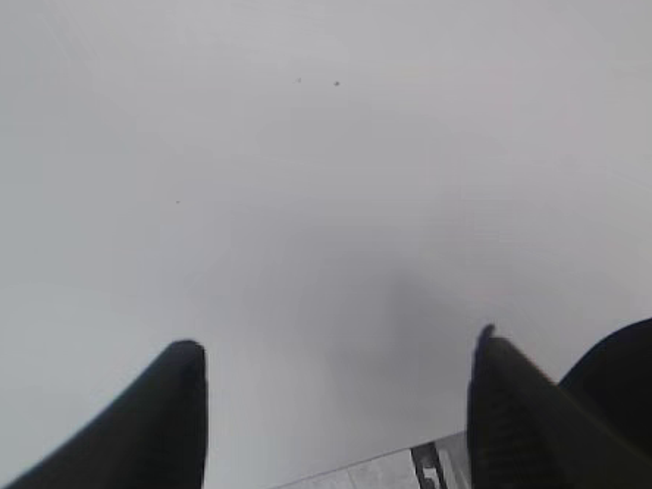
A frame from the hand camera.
Q1. What's the distance to the spot at pixel <479, 297> from the camera position (inches)? Format: JSON
A1. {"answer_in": 11.9}

Q2. In this picture, how far from the camera is the spot at pixel <157, 197> (inches)? Format: JSON
A2. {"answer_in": 11.6}

Q3. From this vantage point, how far off is the spot at pixel <147, 379> (inches)? Format: JSON
A3. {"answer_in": 4.1}

Q4. What's the camera's distance to the spot at pixel <275, 344> (inches)? Format: JSON
A4. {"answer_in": 12.0}

Q5. When you look at this photo, can you tell me which of the two, the spot at pixel <558, 448> or the spot at pixel <638, 87>, is positioned farther away from the camera that took it? Format: JSON
A5. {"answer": "spot at pixel <638, 87>"}

